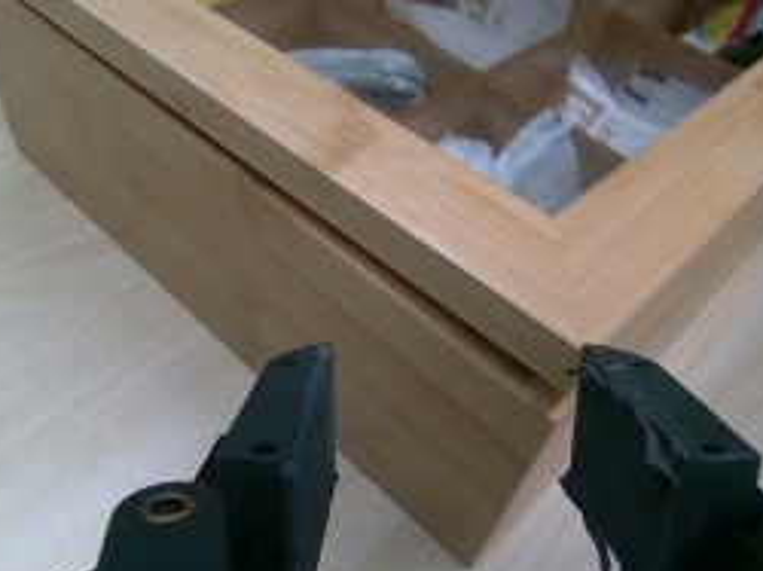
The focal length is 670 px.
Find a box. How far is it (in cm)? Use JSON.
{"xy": [282, 200], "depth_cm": 14.5}
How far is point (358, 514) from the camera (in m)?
0.183
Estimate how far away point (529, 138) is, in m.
0.157
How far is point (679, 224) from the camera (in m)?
0.129
